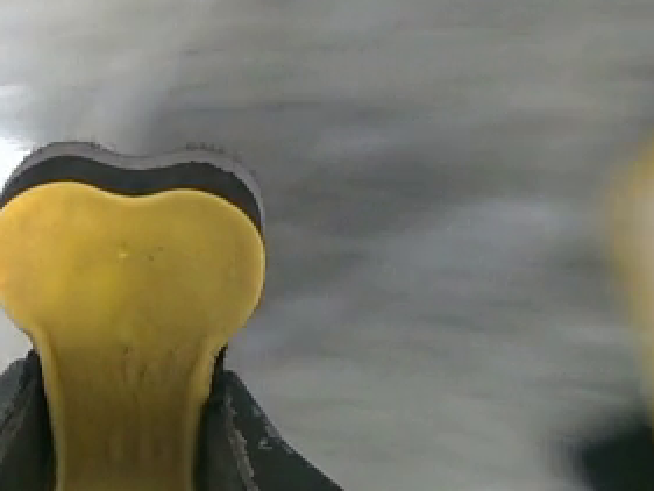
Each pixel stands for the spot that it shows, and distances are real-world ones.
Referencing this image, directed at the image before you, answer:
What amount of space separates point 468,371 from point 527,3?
7.5cm

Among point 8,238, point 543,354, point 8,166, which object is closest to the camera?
point 8,238

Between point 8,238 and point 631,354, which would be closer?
point 8,238

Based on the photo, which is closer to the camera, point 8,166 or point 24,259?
point 24,259

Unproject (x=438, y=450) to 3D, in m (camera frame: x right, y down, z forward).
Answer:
(0.024, 0.045, 0.204)

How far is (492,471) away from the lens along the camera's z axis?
0.209 metres

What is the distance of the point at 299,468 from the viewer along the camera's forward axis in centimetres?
10.0

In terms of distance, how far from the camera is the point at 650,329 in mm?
201

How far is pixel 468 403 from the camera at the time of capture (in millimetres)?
201

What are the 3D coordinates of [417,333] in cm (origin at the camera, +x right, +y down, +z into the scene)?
(1.8, 1.8, 19.2)

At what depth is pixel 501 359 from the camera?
19.8cm

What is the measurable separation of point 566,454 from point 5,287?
140 millimetres

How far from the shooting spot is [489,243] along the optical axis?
18.6 centimetres

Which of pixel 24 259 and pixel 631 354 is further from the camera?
pixel 631 354

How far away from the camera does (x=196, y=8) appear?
159mm

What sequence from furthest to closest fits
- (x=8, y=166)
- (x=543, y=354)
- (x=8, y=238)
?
1. (x=543, y=354)
2. (x=8, y=166)
3. (x=8, y=238)

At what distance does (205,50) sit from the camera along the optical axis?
0.532ft

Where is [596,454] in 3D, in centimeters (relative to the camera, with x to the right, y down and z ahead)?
(5.7, 4.5, 20.7)

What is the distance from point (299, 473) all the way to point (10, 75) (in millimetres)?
97

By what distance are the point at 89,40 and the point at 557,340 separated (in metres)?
0.112

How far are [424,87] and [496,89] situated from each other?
0.043 feet

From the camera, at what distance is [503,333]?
0.195 meters

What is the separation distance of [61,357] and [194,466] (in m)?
0.027
